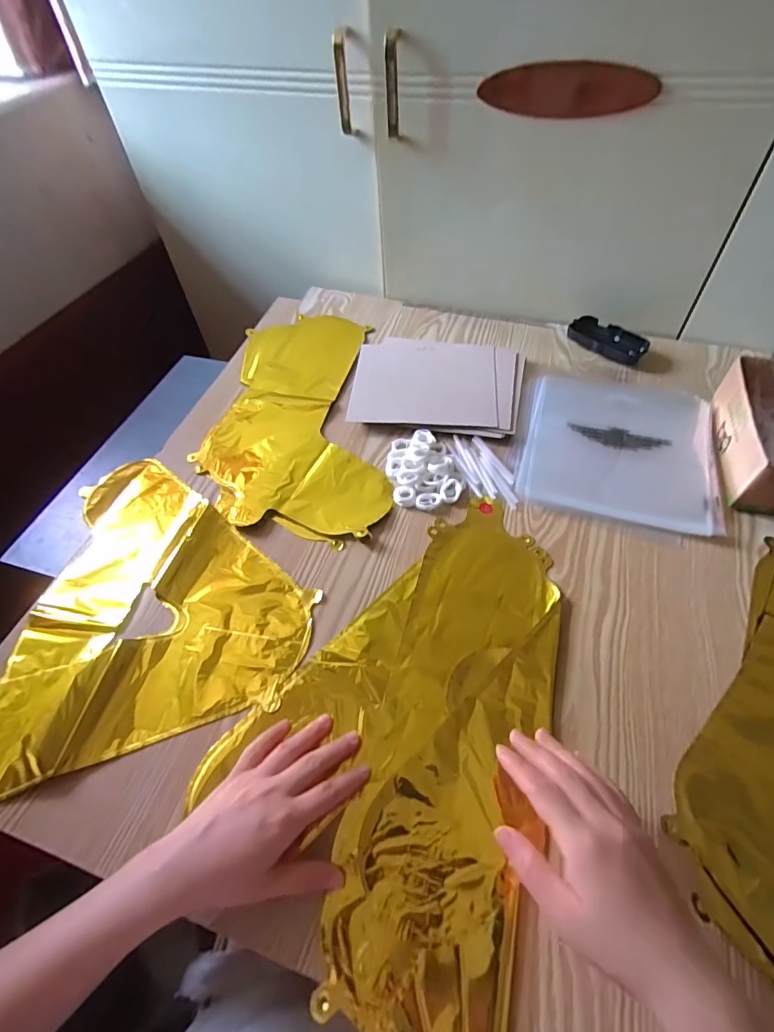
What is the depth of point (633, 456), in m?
0.56
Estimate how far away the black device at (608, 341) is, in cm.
67.1
